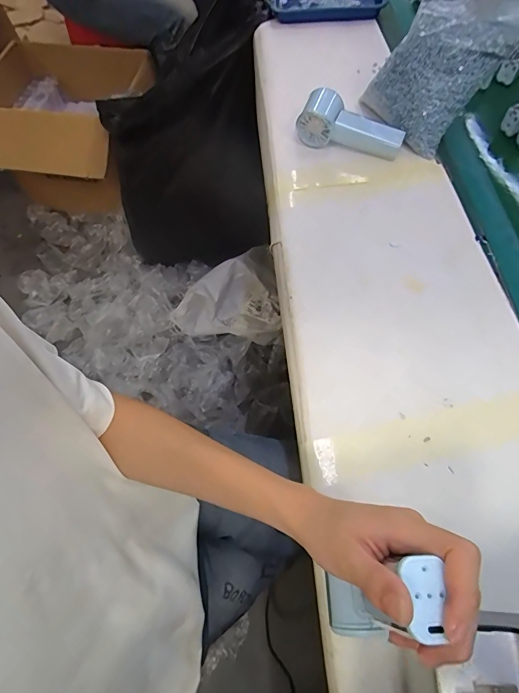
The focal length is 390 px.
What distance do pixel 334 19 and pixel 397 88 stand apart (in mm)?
315

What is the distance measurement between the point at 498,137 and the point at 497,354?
0.400m

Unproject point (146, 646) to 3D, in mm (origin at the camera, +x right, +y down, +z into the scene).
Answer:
(-110, 293, 384)

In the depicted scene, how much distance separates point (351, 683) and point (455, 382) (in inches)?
11.33

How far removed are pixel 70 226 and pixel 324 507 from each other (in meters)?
1.423

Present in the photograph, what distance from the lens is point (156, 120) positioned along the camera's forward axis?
0.931 metres

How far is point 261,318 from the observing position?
1.229 meters

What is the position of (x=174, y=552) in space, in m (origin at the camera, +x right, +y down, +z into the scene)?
(-0.095, 0.232, 0.441)

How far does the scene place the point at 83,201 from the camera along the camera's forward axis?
138.2cm

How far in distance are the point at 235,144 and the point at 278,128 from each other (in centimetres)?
36.8

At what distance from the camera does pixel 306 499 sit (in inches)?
12.03

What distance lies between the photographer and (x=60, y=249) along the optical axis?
1.383 metres

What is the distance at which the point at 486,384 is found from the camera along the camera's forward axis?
0.411 m

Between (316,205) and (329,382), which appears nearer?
(329,382)

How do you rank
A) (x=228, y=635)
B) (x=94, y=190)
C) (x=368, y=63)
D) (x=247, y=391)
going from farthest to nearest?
1. (x=94, y=190)
2. (x=247, y=391)
3. (x=228, y=635)
4. (x=368, y=63)

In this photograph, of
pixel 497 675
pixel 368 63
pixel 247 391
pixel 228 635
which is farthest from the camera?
pixel 247 391

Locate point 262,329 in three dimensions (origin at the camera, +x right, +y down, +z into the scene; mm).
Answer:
(10, -52, 1221)

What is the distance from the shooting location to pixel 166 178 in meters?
1.011

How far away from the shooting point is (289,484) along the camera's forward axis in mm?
325

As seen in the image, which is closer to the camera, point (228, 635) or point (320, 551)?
point (320, 551)

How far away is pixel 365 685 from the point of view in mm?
311

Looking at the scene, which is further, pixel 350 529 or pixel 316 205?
pixel 316 205

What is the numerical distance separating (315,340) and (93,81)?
1.321 metres
